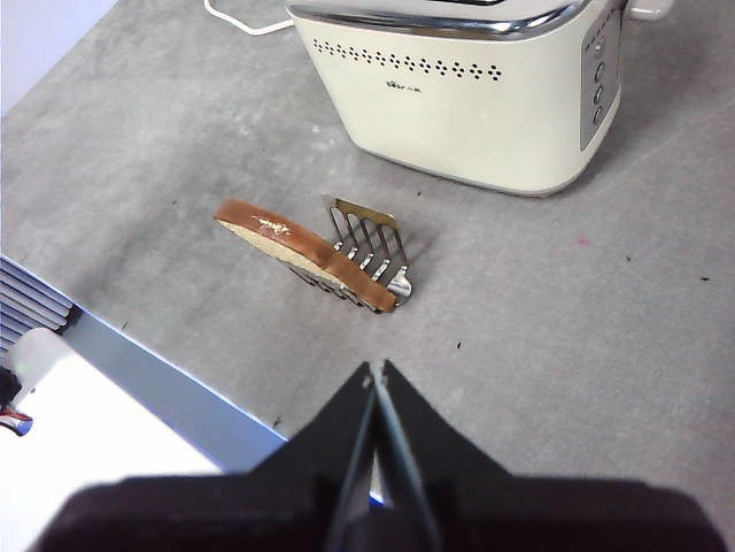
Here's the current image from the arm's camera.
Which gripper-frame move puts the fingers right at the toaster at (459, 81), in m?
=> right by 0.06 m, then up by 0.07 m, then forward by 0.29 m
Is the bread at (301, 252) beyond where the jaws end up after a 0.4 m advance along their pointing direction?
=> nope
how much further does the gripper need to advance to be level with the rack at (370, 246)
Measure in m.
=> around 0.36 m
If the jaws kept going straight ahead, would they pass within 0.03 m of the bread at (301, 252)?
=> nope
